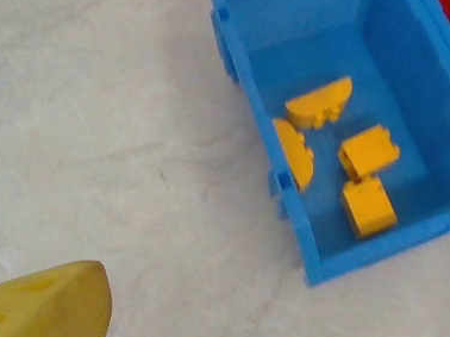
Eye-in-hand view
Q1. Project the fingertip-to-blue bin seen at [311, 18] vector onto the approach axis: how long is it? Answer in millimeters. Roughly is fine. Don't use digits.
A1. three hundred sixty-eight millimetres

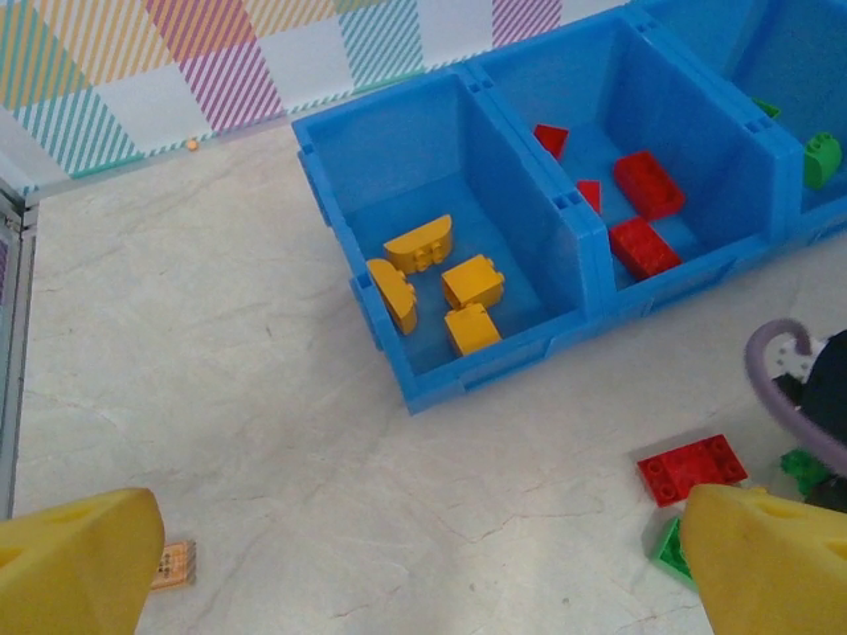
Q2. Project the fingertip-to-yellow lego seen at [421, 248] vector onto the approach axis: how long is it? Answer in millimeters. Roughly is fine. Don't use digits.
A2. three hundred fifty-five millimetres

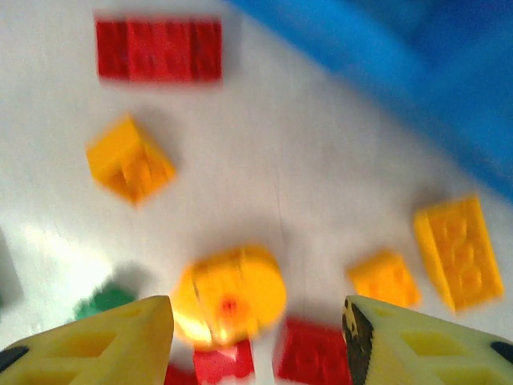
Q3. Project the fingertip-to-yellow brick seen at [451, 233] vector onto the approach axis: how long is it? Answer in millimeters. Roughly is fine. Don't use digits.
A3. eighty-one millimetres

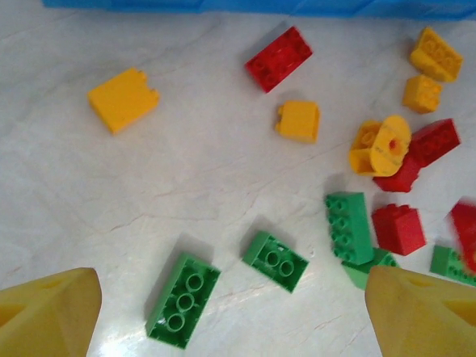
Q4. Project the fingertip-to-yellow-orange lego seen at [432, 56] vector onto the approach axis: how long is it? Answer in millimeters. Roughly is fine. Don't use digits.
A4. two hundred ninety-four millimetres

